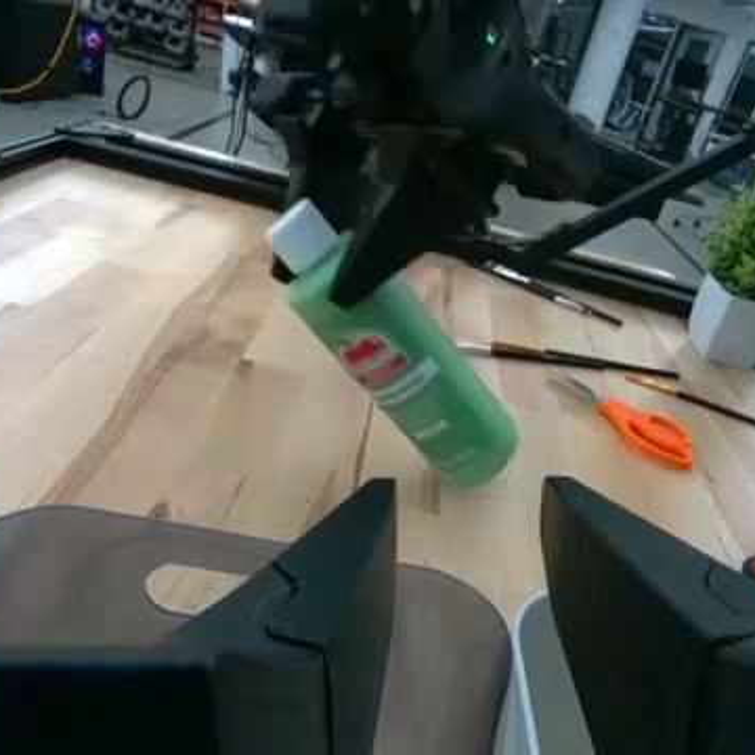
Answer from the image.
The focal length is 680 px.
What's the sideways direction that gets the gripper clear of the green bottle?
=> right
quick one: gripper goes right, does it move toward the white cap seen at (303, 238)? Yes or no?
=> No
